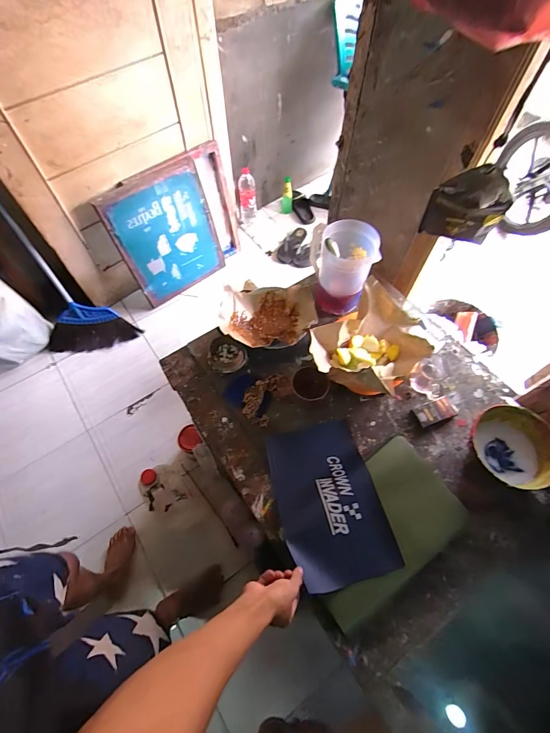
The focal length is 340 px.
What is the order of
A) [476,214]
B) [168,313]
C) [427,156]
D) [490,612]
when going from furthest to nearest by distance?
[168,313] > [490,612] > [427,156] > [476,214]

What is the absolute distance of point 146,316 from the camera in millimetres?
1861

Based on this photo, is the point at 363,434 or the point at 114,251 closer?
the point at 363,434

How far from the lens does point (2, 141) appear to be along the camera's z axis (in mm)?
1123

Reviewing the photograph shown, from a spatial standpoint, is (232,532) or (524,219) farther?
(524,219)

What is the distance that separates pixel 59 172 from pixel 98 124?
23.6 cm

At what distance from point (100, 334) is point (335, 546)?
1611 mm

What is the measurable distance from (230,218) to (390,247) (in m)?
1.240

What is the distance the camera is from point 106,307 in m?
1.769

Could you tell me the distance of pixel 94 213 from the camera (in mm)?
1456

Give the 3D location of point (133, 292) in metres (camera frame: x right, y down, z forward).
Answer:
(-0.782, -0.410, 1.894)

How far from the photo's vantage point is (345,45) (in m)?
1.721

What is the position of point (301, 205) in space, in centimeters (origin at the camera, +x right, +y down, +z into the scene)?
(17.8, -107.8, 229.1)

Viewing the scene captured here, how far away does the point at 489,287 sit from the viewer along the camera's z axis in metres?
2.182

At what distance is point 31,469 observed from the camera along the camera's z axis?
146.2 centimetres

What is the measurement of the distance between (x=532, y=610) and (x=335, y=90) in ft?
7.783

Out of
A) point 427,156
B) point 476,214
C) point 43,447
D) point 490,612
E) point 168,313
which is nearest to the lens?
point 476,214

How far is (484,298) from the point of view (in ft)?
7.240

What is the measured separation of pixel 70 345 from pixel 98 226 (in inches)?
24.55

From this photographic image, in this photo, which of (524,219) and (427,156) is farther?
(524,219)

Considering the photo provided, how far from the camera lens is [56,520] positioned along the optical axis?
1.359m

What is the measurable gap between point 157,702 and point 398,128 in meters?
1.047

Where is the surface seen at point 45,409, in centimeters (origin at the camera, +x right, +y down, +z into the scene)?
(-108.6, 20.4, 161.7)
